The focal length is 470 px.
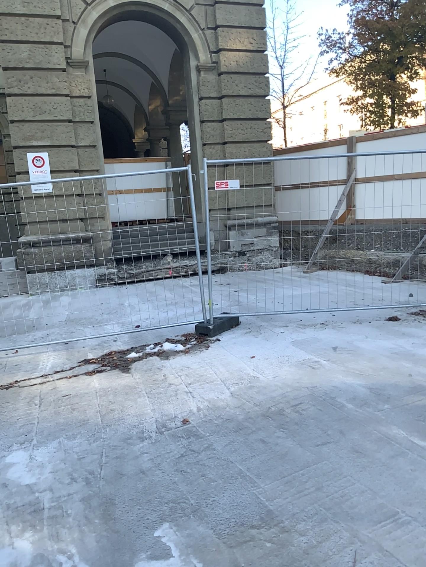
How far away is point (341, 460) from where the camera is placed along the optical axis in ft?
8.69

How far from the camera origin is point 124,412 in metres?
3.62

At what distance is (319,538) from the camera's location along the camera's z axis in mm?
2078

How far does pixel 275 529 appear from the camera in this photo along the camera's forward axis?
2.17 meters

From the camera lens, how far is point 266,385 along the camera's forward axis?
151 inches

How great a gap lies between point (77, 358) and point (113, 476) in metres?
2.40

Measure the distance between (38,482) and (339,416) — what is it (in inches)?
76.5

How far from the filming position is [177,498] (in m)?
2.48

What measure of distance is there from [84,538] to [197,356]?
2624 mm

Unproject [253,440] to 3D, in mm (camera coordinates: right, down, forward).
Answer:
(260, 1043, 2998)

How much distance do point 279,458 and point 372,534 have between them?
765 mm

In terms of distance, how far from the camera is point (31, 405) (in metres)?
3.91

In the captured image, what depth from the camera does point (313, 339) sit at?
196 inches

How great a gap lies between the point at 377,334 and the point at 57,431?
3.27m

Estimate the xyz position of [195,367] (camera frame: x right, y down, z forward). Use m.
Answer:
(-0.16, 0.86, 4.47)

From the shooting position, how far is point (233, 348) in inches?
196

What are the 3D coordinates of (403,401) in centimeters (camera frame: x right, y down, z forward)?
(134, 87, 329)
